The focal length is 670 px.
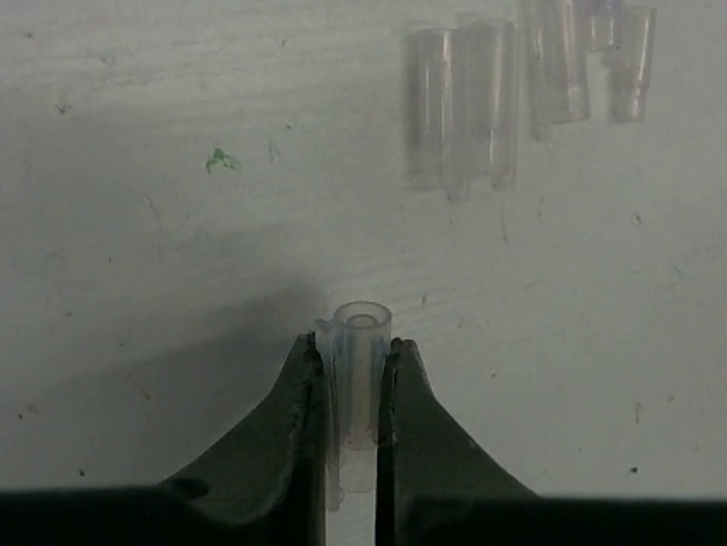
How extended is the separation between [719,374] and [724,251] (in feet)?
0.148

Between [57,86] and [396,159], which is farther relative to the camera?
[396,159]

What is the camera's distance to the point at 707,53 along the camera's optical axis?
20.5cm

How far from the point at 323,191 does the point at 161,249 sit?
4.0 centimetres

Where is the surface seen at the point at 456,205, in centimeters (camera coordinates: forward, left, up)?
(17.9, -2.5, 1.8)

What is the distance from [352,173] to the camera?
166 mm

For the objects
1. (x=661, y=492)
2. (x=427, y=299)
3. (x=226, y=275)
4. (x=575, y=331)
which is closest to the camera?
(x=661, y=492)

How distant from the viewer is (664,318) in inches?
8.58

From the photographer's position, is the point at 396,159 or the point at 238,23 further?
the point at 396,159

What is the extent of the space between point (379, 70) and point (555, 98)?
5.5cm

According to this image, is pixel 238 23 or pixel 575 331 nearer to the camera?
pixel 238 23

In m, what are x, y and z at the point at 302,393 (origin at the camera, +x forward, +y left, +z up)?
(0.106, 0.009, -0.019)

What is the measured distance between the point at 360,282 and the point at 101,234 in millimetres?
62

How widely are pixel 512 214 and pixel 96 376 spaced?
0.374 feet

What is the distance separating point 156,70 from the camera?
144 millimetres

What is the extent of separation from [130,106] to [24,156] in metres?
0.023

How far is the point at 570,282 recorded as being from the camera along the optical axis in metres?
0.199

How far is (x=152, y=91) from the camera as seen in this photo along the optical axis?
0.476ft

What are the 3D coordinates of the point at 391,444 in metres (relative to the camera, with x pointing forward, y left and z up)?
(0.087, -0.004, -0.022)

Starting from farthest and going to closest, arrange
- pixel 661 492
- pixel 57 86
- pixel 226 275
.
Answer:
pixel 226 275 > pixel 57 86 > pixel 661 492

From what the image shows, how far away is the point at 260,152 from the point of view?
0.512 ft

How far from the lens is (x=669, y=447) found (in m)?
0.229

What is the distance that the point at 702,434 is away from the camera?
0.772 ft
